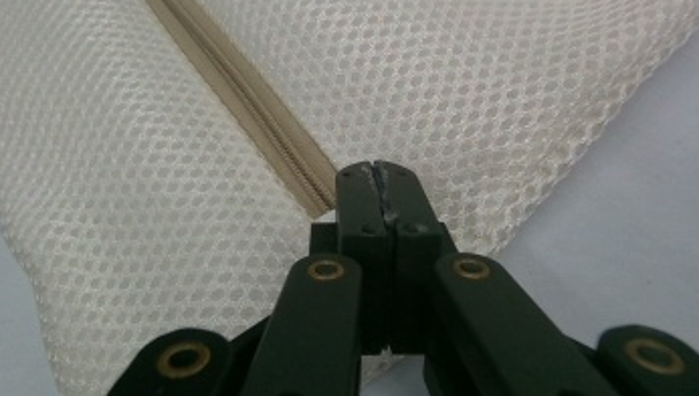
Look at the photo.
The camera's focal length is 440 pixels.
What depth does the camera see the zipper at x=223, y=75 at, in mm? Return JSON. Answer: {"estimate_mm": 124}
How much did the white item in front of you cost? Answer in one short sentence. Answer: I can't tell its price from the photo.
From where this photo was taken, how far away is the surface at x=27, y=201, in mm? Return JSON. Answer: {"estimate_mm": 106}
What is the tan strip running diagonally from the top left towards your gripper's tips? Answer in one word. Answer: Zipper
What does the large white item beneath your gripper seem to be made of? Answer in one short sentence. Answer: It seems to be made of mesh fabric.
